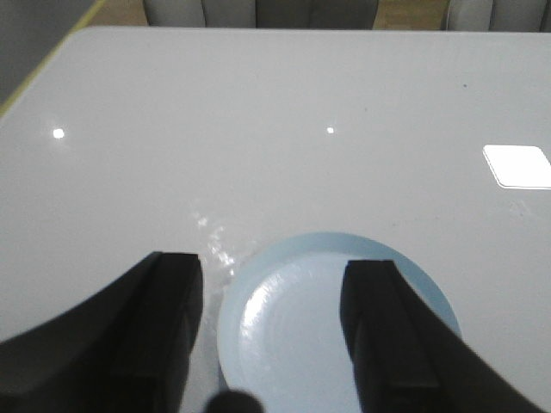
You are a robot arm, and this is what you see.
Which sits closer to the camera, the surface at 314,380 or the surface at 397,152, in this frame?
the surface at 314,380
Who's farther from the camera here, the surface at 469,131 or the surface at 485,368?
the surface at 469,131
Estimate the distance that separates the surface at 277,381 and the surface at 485,368. I need it in centimeters.
approx. 26.7 cm
What is the Euclidean distance between the surface at 377,201 and the surface at 469,131? I need it in centimeters.
approx. 18.3 cm
Which is farther away in this picture, the surface at 277,381 or the surface at 377,201?
the surface at 377,201
